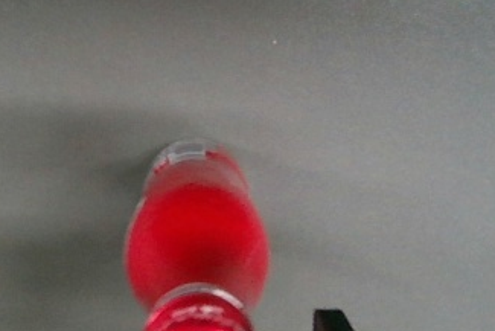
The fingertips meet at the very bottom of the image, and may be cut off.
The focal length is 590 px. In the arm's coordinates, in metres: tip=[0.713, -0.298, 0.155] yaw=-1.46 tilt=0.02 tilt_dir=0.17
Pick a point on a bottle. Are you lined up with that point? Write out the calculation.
Bottle: pixel (198, 255)
Where the gripper would land: (139, 297)
Offset right in the picture: about 0.017 m
Offset up in the picture: about 0.012 m
Picture right, in the arm's axes = (cos(yaw), sin(yaw)) = (cos(-1.46), sin(-1.46)) = (0.111, -0.994)
Picture up, in the arm's axes = (-sin(yaw), cos(yaw)) = (0.994, 0.111)
Move = offset right * picture right + offset up * picture up = 0.017 * (0.111, -0.994) + 0.012 * (0.994, 0.111) = (0.014, -0.016) m
Target = tip + move = (0.713, -0.298) + (0.014, -0.016) = (0.727, -0.314) m
Length of the move = sqrt(0.014^2 + (-0.016)^2) = 0.021 m
Lined up (within 0.02 m)? 0.021 >= 0.02, so no
